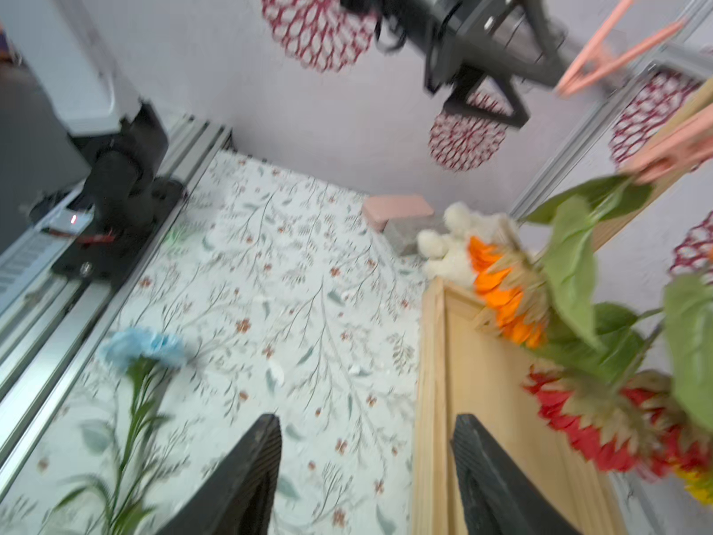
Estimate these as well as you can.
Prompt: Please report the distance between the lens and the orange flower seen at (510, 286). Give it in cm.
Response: 20.5 centimeters

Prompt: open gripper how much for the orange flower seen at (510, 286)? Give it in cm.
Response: 4.0 centimeters

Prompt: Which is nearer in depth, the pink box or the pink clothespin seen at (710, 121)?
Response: the pink clothespin

